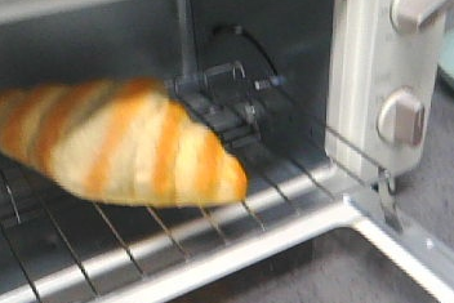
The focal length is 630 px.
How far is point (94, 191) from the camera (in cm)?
33.1
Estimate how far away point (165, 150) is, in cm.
32.9
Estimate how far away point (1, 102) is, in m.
0.371
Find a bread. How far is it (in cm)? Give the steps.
Pixel: (116, 142)
Edges: (110, 81), (110, 201)
Size in the image = 201 - 81 = 120 px
Actual size ~ 6.7 cm
Distance = focal length * actual size / size in the image = 630 * 6.7 / 120 = 35.2 cm
